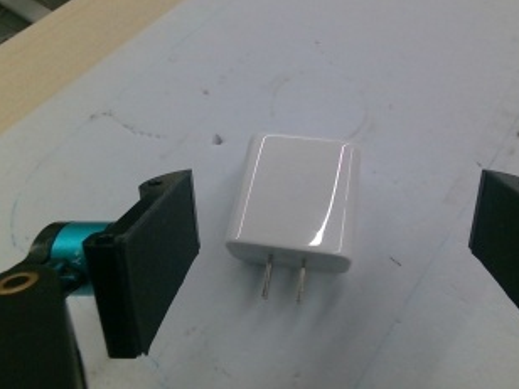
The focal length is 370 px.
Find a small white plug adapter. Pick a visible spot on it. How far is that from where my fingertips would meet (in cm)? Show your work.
Where the fingertips would meet: at (332, 211), depth ~ 11.4 cm
Small white plug adapter: at (295, 206), depth ~ 13.6 cm
Ahead = object depth - fingertip depth = 13.6 - 11.4 = 2.2 cm
Right of the fingertips ~ -1.2 cm
Down from the fingertips ~ 0.0 cm
Distance = sqrt(ahead**2 + right**2 + down**2) = sqrt(2.2**2 + (-1.2)**2 + 0.0**2) = 2.5 cm
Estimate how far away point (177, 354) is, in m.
0.138
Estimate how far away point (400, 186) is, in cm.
16.9
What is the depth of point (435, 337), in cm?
13.9
